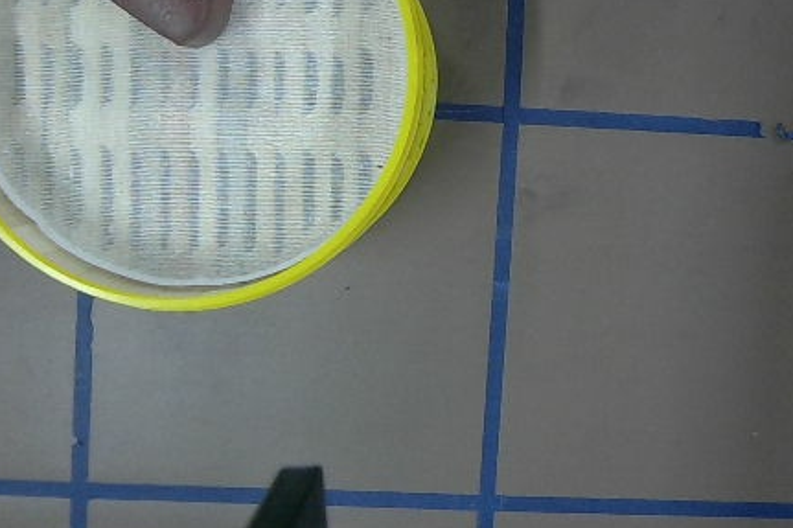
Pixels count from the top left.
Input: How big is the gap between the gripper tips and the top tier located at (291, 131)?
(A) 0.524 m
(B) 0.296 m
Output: B
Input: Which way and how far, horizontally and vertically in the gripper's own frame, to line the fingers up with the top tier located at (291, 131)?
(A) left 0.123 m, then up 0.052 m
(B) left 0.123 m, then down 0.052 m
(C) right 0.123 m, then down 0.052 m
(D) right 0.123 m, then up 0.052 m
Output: A
